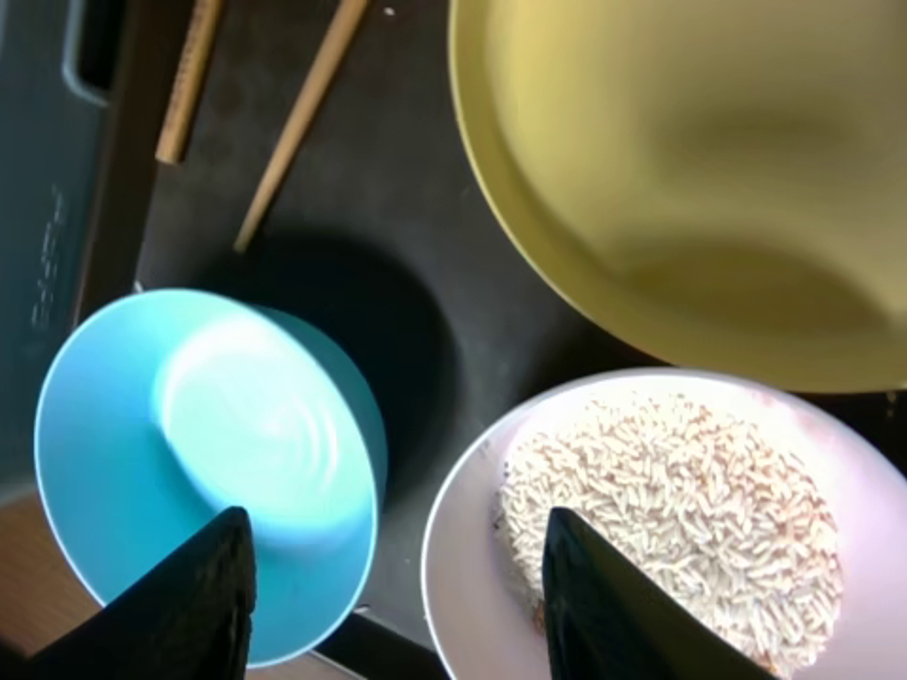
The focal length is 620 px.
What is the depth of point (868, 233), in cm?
16.4
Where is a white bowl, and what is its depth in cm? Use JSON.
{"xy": [898, 629], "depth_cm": 14.5}
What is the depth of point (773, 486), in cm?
16.5
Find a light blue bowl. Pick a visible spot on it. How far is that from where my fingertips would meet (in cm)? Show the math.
Where the fingertips would meet: pixel (390, 561), depth ≈ 9.5 cm
Light blue bowl: pixel (210, 414), depth ≈ 23.1 cm
Ahead = object depth − fingertip depth = 23.1 − 9.5 = 13.6 cm
Right of the fingertips ≈ -6.8 cm
Down from the fingertips ≈ -0.5 cm
Total distance = √(ahead² + right² + down²) = √(13.6² + (-6.8)² + (-0.5)²) = 15.2 cm
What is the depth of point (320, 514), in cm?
22.1
